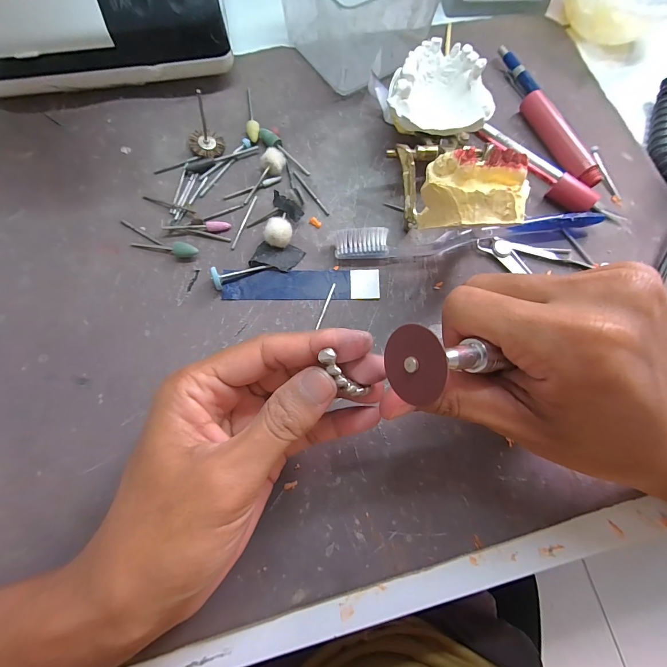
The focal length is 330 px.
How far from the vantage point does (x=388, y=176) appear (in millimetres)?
246

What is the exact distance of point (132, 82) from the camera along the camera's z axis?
24.3 centimetres

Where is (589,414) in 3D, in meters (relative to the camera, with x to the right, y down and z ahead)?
(0.086, 0.027, 0.110)

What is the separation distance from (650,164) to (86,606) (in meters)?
0.423

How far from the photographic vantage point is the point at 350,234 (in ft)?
0.712

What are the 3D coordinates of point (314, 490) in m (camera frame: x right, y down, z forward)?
(-0.011, 0.089, 0.186)

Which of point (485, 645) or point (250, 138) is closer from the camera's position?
point (250, 138)

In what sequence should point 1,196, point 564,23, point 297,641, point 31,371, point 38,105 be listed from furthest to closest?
point 564,23 → point 38,105 → point 1,196 → point 31,371 → point 297,641

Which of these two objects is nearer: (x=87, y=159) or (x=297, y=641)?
(x=297, y=641)

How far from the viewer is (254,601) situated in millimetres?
171

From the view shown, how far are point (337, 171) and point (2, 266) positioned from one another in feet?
0.766

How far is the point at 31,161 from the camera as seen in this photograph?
23.5 cm

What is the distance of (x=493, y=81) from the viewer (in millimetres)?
279

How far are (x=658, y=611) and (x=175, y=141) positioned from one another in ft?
4.156

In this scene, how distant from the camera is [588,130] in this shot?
265mm

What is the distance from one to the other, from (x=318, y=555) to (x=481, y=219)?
194 millimetres

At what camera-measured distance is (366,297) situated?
0.716 feet

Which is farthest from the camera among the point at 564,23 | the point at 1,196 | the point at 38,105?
the point at 564,23

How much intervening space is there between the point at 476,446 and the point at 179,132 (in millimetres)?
298

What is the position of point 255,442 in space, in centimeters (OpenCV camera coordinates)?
(-2.9, 4.0, 12.2)

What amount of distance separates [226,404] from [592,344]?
0.137 m

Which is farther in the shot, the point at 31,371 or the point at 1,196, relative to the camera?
the point at 1,196

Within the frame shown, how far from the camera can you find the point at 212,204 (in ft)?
0.768
